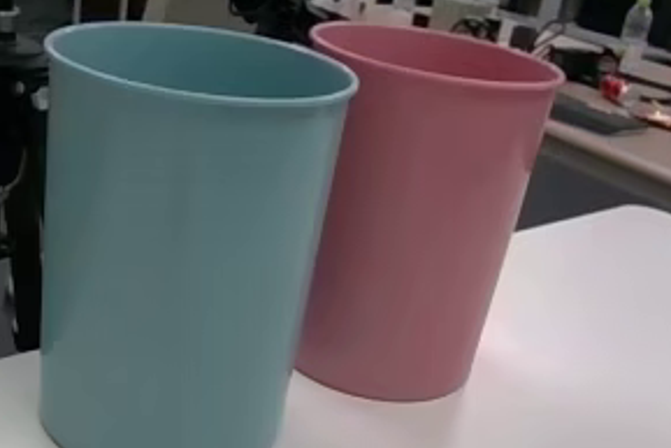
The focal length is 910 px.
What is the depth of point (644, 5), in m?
2.429
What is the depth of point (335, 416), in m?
0.596
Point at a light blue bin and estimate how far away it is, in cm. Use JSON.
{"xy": [186, 212], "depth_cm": 43.3}
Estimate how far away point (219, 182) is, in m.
0.427
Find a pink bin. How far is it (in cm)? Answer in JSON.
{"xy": [435, 165], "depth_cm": 54.3}
